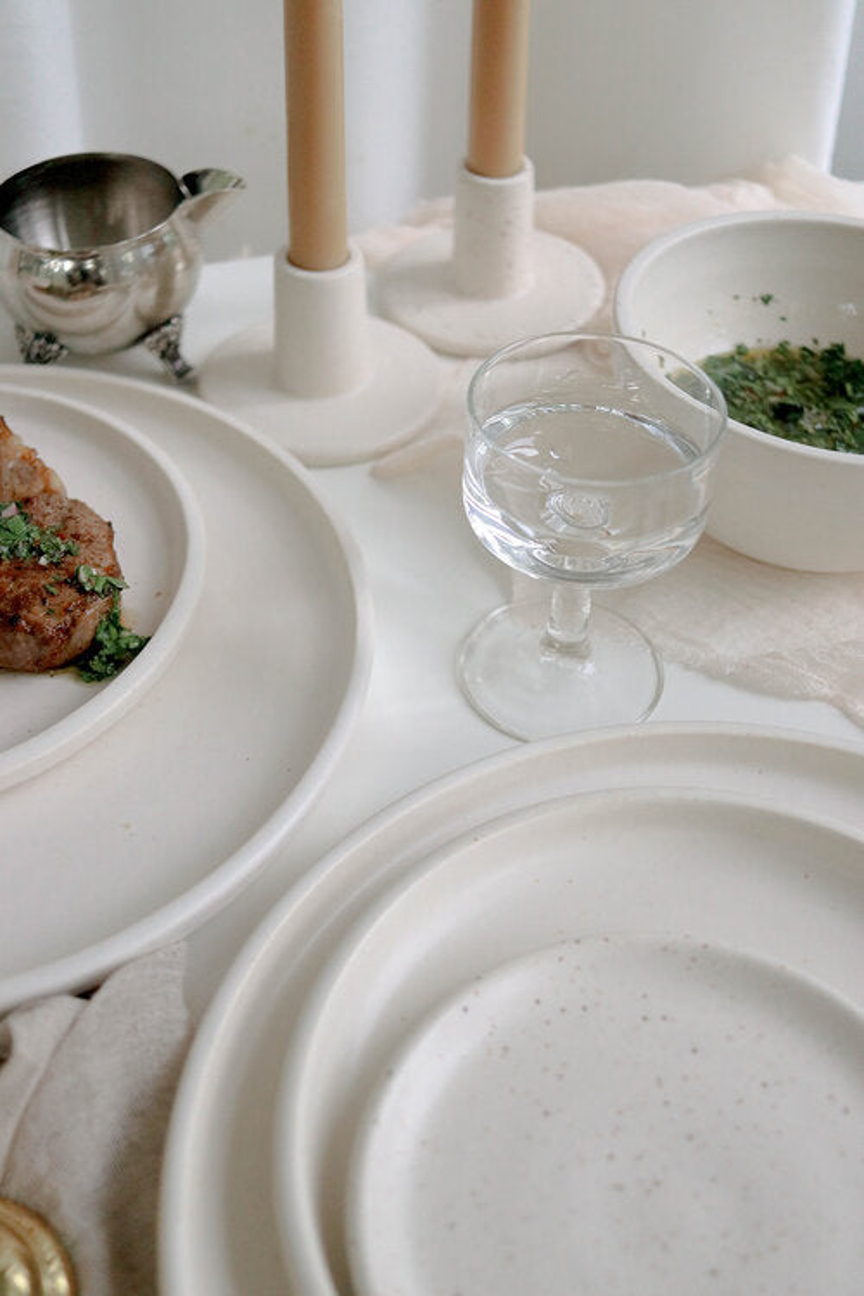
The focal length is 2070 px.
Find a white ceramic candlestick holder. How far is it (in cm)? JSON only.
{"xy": [325, 370], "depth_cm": 83.5}
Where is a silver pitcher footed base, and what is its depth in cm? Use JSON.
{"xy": [151, 341], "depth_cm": 84.1}
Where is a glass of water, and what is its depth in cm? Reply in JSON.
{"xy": [579, 517], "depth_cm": 66.2}
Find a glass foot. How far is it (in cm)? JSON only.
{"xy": [557, 674], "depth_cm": 72.0}
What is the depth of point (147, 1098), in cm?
58.4
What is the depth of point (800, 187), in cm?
100.6
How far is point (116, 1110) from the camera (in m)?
0.58
